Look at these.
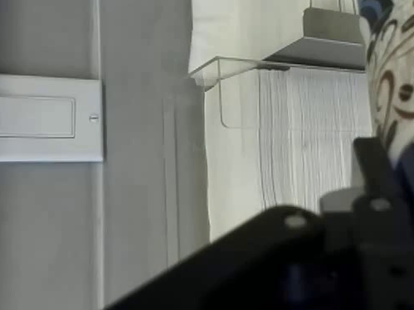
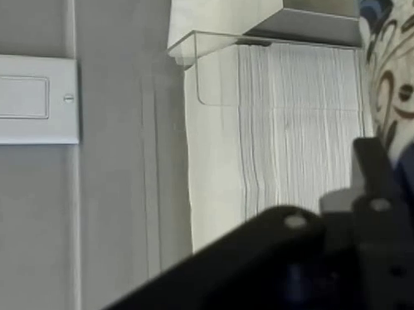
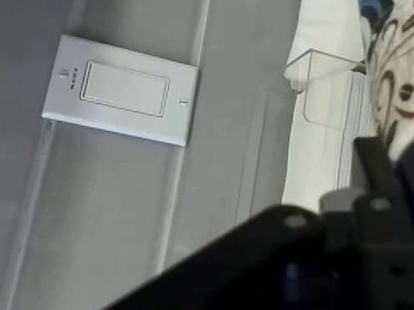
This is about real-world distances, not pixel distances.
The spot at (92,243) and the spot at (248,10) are 25.3 cm apart.
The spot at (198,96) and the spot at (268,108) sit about 6.6 cm from each other.
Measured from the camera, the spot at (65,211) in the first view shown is 52.3 cm away.
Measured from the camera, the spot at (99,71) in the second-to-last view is 53.8 cm away.
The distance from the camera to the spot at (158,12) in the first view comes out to 59.0 cm.
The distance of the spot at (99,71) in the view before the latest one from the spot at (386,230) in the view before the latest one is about 45.1 cm.
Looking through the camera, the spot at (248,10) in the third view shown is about 57.0 cm away.
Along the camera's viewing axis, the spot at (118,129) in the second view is 53.6 cm out.
